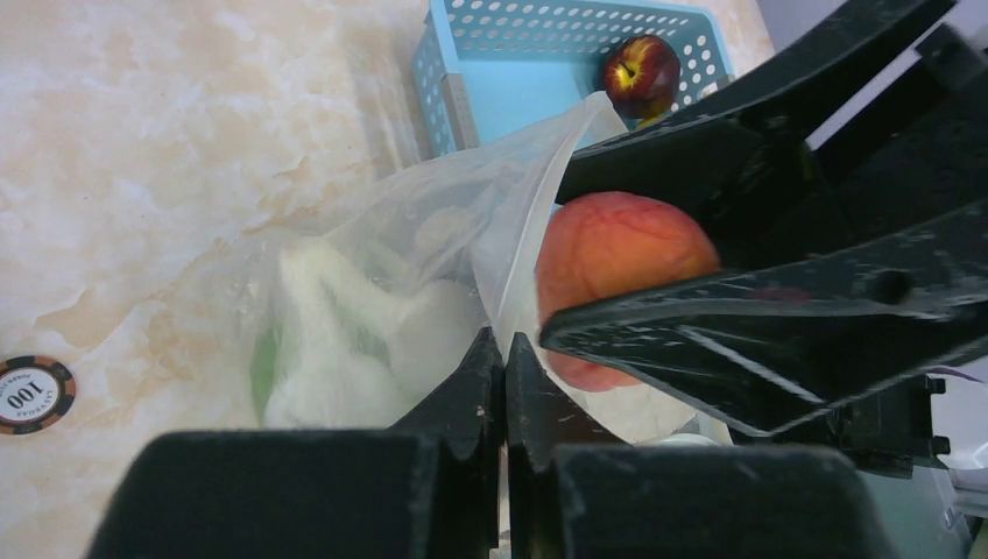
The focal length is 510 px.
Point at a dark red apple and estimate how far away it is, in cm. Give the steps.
Pixel: (640, 80)
Opposite edges: (641, 36), (641, 118)
Apparent span = 118 - 36 = 82 px
True span ≈ 6.9 cm
Distance = focal length * true span / apparent span = 510 * 6.9 / 82 = 42.9 cm
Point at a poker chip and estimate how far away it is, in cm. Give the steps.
Pixel: (35, 377)
Opposite edges: (37, 356), (37, 430)
Apparent span = 430 - 356 = 74 px
True span ≈ 3.8 cm
Distance = focal length * true span / apparent span = 510 * 3.8 / 74 = 26.2 cm
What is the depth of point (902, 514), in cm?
61.4
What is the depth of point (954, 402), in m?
0.39
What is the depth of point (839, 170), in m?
0.15
